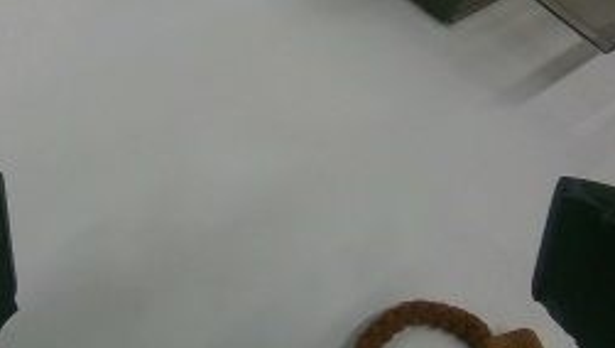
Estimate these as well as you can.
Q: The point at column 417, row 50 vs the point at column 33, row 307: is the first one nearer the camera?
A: No
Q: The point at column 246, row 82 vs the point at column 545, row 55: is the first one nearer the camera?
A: Yes
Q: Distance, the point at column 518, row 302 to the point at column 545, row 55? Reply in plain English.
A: The direct distance between the point at column 518, row 302 and the point at column 545, row 55 works out to 14 cm.
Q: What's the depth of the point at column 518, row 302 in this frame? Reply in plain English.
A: The camera sees the point at column 518, row 302 at a depth of 20 cm.
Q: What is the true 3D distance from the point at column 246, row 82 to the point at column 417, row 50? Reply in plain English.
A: The straight-line distance between the point at column 246, row 82 and the point at column 417, row 50 is 9 cm.
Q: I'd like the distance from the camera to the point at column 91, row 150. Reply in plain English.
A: From the viewpoint of this photo, the point at column 91, row 150 is 20 cm away.
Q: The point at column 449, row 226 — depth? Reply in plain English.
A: Looking through the camera, the point at column 449, row 226 is about 21 cm away.
